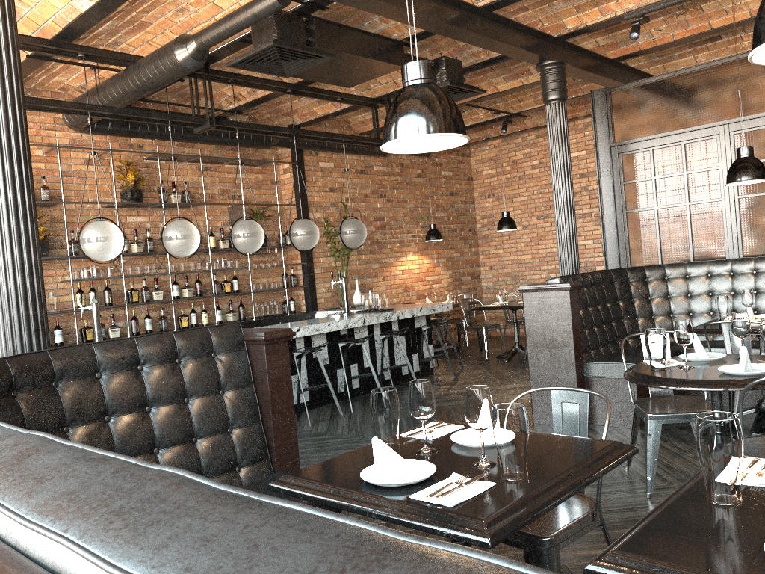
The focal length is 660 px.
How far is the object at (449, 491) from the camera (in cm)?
186.4
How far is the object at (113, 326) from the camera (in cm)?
739.9
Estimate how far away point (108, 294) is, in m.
7.343
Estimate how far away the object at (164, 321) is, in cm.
785.0
